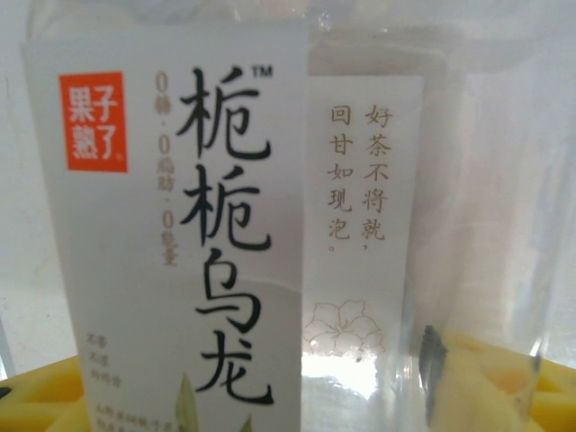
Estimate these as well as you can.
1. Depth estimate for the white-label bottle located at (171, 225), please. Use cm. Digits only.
4.8
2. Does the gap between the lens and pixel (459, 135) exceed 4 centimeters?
yes
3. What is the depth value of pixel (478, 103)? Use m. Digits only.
0.079
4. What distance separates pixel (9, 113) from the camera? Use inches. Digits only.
3.8
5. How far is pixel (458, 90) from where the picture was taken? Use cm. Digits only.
7.9
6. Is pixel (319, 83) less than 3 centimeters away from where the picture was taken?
no
